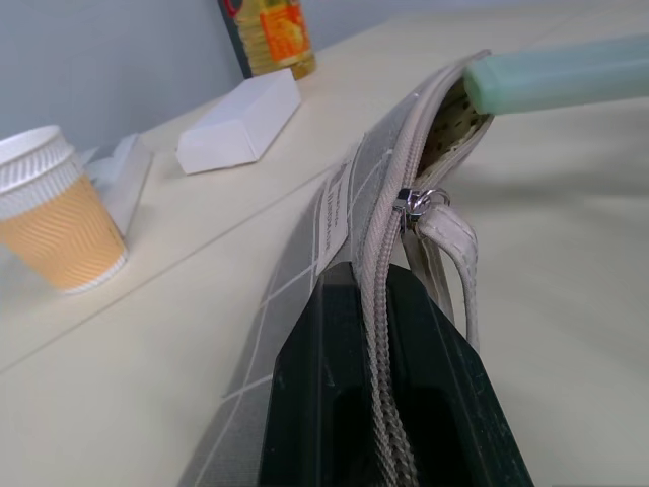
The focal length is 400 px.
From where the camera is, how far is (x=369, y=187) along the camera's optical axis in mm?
107

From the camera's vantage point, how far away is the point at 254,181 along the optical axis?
0.346 m

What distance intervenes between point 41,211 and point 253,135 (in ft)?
0.608

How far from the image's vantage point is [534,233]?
19.6 cm

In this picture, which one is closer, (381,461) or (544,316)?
(381,461)

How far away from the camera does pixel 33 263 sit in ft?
0.858

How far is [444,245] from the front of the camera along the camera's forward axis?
0.080 meters

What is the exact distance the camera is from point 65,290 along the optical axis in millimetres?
277

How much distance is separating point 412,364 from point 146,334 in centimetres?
19.8

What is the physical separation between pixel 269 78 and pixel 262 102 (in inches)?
2.85

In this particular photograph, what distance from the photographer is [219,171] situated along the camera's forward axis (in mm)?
384

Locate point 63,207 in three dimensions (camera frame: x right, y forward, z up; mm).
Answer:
(-163, 250, 24)

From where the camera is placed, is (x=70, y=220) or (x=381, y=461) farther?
(x=70, y=220)

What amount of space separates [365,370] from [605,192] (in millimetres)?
207

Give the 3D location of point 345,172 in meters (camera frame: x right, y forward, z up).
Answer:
(0.008, 0.139, 0.025)

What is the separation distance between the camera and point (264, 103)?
40.2cm

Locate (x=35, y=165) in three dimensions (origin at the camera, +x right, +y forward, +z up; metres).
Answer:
(-0.168, 0.233, 0.046)

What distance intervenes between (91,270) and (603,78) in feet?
0.984

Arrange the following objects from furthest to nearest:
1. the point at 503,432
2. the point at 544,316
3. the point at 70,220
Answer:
the point at 70,220
the point at 544,316
the point at 503,432

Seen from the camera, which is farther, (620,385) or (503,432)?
(620,385)

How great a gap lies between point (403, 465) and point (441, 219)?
4.6cm

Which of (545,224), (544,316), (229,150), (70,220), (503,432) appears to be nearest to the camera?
(503,432)

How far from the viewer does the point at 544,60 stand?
13.4cm
